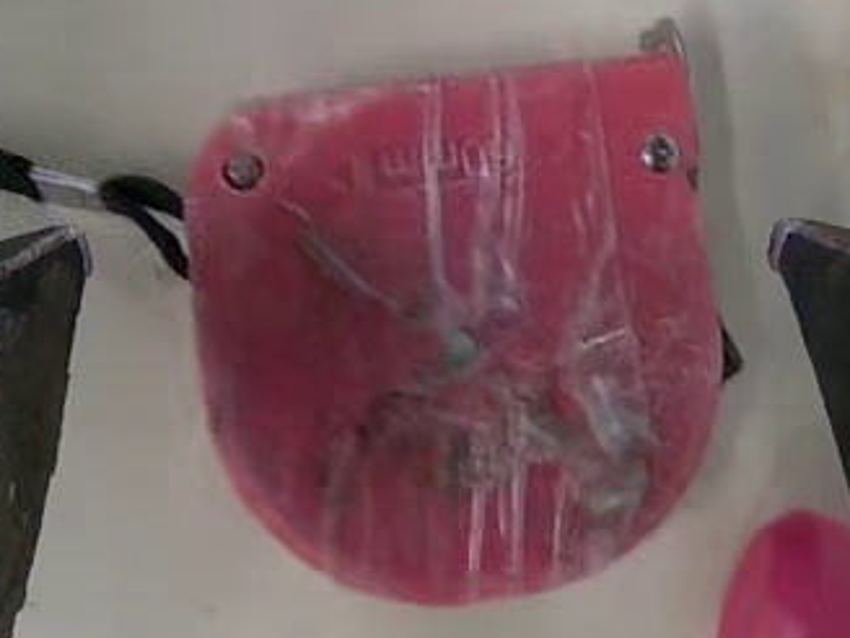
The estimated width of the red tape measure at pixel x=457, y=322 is 54 mm.
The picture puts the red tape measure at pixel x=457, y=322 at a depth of 104 mm.
